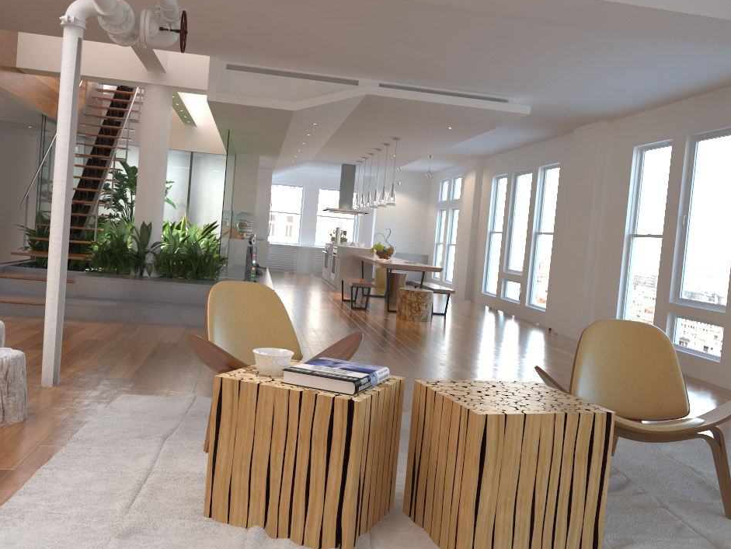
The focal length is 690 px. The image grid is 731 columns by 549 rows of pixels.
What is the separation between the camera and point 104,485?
8.81ft

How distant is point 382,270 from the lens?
14.4 m

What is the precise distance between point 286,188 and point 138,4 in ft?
38.2

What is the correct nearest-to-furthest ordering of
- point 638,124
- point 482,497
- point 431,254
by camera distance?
point 482,497, point 638,124, point 431,254

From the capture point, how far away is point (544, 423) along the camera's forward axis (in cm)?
229

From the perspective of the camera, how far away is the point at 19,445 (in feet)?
10.0

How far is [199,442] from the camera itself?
325cm

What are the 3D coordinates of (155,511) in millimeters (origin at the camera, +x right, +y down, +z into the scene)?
(-748, 843, 2474)

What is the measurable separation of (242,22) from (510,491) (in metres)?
4.60

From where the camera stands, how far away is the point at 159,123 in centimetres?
795

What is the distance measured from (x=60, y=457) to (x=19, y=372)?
662 millimetres

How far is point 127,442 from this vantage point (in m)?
3.20

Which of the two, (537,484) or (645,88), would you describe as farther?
(645,88)

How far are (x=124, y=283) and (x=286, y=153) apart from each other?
478cm

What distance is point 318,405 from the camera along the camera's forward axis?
2280mm

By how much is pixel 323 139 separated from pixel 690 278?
592 centimetres

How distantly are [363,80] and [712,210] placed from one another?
369 centimetres

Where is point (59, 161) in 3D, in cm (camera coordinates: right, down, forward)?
(-178, -66, 401)

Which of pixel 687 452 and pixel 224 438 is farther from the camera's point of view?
pixel 687 452

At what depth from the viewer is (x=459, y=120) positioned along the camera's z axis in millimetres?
8175

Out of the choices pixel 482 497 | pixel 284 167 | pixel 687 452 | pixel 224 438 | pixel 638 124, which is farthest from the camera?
pixel 284 167

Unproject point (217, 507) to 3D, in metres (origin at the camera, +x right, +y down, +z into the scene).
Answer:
(-0.52, 0.81, 2.43)

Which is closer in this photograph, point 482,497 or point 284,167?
point 482,497
